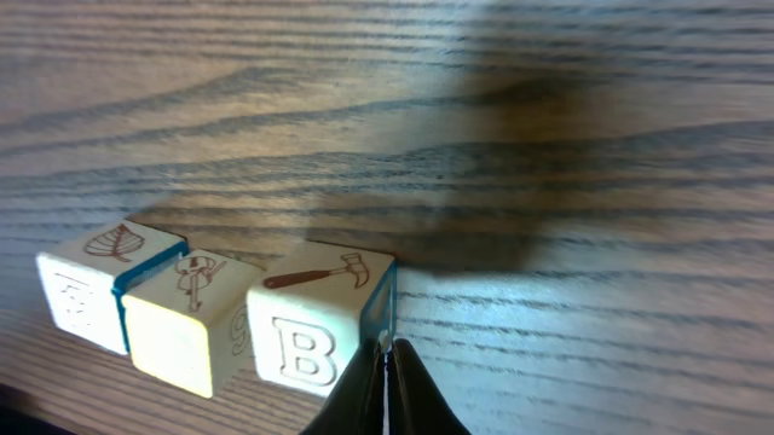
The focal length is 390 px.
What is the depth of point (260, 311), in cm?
9.7
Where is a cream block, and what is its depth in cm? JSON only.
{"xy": [186, 309], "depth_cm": 11.0}
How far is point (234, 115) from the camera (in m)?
0.114
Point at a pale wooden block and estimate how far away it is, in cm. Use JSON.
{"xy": [98, 265], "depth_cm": 11.8}
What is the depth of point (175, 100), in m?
0.118
